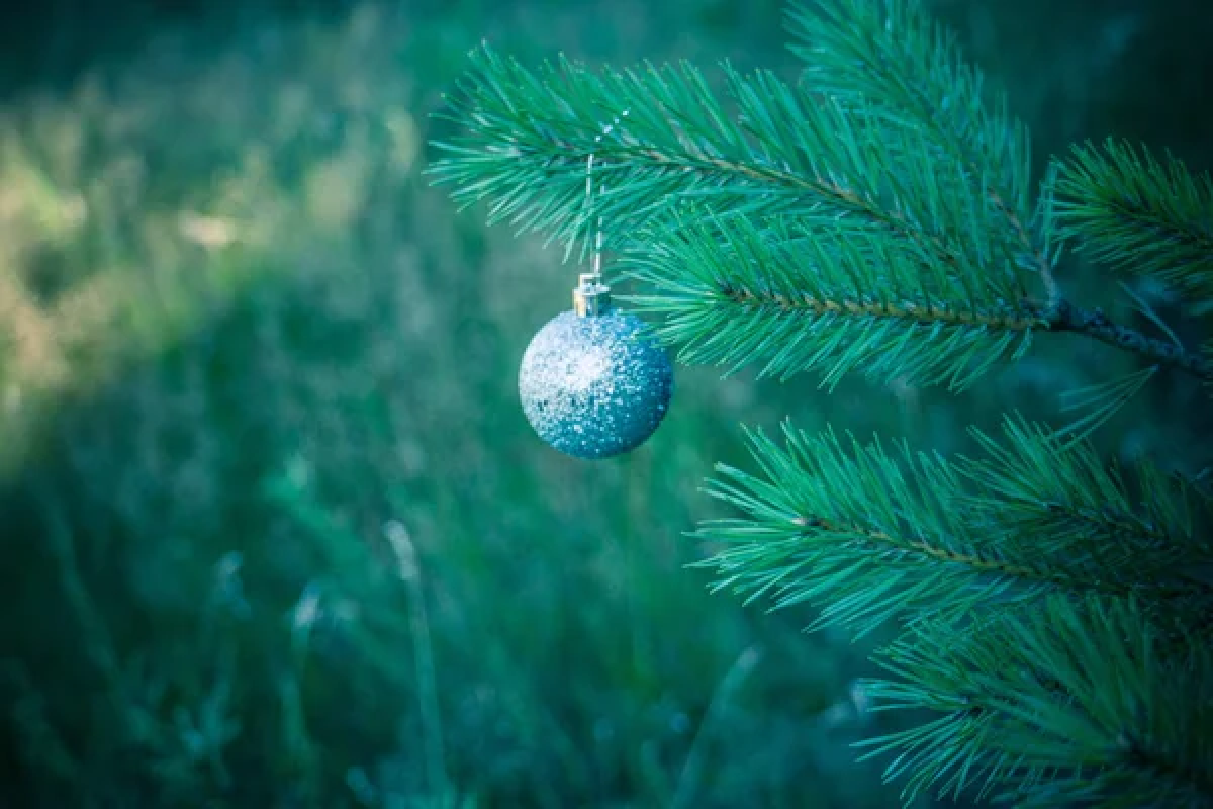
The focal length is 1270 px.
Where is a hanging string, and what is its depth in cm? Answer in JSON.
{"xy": [591, 199], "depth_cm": 46.9}
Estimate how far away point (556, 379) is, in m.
0.50
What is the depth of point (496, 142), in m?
0.46
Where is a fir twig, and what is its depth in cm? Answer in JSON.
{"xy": [825, 302], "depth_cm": 43.3}
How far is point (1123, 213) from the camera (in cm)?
44.4
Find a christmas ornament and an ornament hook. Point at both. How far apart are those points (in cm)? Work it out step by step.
Christmas ornament: pixel (595, 367), depth: about 49.1 cm
Ornament hook: pixel (593, 280), depth: about 51.7 cm
Difference in the image plane: about 3.6 cm
Depth difference = 51.7 - 49.1 = 2.6 cm
Total distance = sqrt(difference in the image plane^2 + depth difference^2) = sqrt(3.6^2 + 2.6^2) = 4.4 cm
